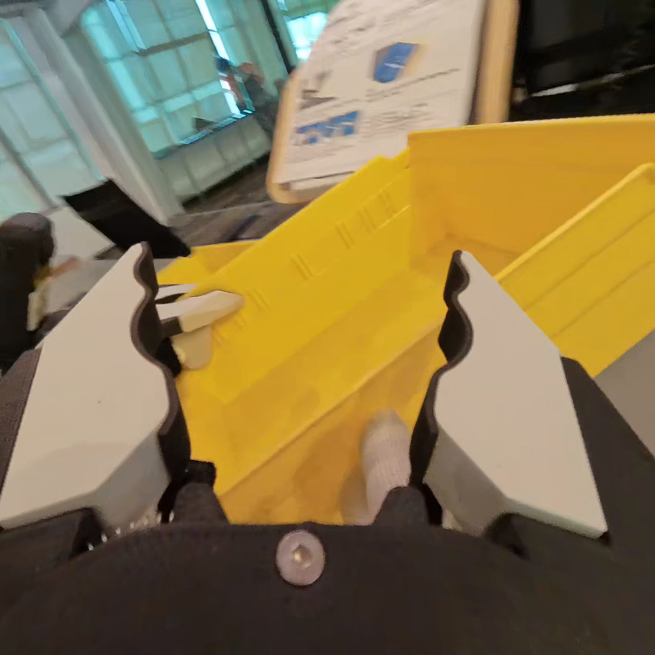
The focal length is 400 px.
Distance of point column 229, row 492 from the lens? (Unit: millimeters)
154 mm.
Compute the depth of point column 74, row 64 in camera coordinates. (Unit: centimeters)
412.6 cm.
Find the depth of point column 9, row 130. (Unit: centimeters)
409.5 cm.
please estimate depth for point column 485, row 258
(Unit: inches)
13.1 in.
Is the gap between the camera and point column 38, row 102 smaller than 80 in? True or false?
False.
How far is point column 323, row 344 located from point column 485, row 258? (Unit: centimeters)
15.1 cm.
